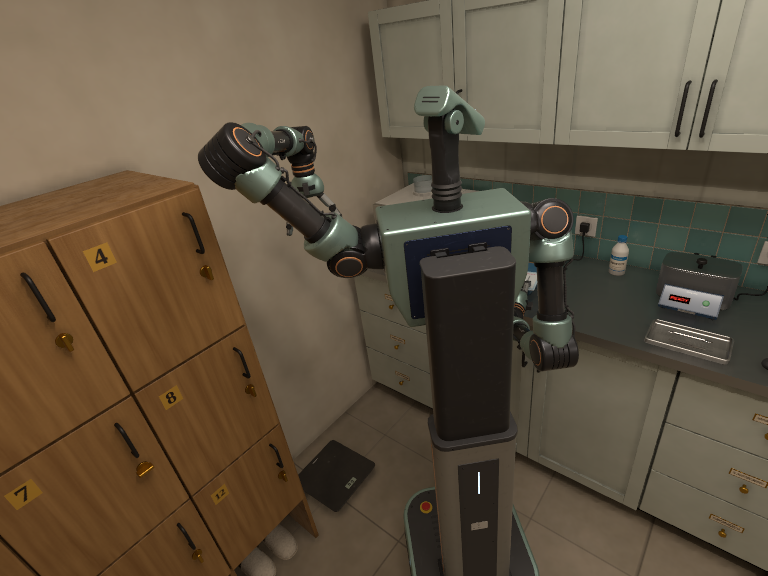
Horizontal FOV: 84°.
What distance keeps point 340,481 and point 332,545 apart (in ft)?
0.941

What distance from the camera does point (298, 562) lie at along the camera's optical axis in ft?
5.838

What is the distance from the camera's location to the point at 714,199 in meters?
1.520

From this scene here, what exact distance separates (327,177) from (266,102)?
1.389ft

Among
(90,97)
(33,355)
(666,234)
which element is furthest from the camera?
(666,234)

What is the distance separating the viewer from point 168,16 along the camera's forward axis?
1.297 metres

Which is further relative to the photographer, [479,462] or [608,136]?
[608,136]

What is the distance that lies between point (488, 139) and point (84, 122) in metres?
1.339

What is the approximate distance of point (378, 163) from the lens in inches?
85.87

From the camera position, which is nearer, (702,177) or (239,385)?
(239,385)

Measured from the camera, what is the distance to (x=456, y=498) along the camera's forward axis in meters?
1.127

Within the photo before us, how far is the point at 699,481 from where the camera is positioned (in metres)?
1.467

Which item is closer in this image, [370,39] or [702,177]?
[702,177]

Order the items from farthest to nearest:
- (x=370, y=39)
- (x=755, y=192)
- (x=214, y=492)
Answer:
(x=370, y=39) > (x=755, y=192) > (x=214, y=492)

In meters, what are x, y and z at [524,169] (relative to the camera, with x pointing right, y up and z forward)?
(0.624, 0.527, 1.909)

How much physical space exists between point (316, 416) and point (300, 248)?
93.5cm

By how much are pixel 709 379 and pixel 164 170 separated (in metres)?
1.797

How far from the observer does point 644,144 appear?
53.43 inches

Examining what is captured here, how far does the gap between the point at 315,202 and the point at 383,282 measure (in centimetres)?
48.4

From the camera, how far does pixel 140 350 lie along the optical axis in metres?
1.052

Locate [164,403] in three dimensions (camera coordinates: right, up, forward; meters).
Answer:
(-0.580, -0.305, 1.135)

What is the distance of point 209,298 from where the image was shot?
1163 millimetres

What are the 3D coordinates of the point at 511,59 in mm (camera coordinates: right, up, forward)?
(445, 797, 1499)
